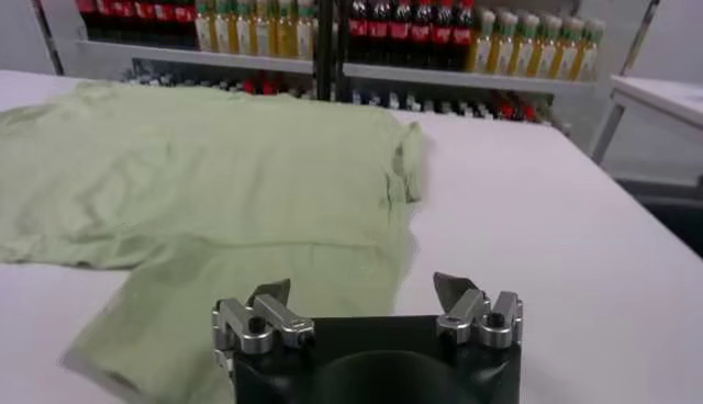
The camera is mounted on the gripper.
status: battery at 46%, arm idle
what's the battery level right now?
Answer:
it's at 46%
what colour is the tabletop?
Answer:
the tabletop is white.
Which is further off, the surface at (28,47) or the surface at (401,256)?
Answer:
the surface at (28,47)
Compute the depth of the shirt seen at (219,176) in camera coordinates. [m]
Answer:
0.402 metres
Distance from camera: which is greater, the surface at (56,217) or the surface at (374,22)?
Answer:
the surface at (374,22)
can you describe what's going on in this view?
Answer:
a light green shirt is spread out on a white table, with a black and silver gripper at the bottom of the view. behind the table there are shelves lined with bottles of drinks, some dark with red labels and some yellowish.
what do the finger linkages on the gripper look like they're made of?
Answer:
they look like they're made of silvery metal.
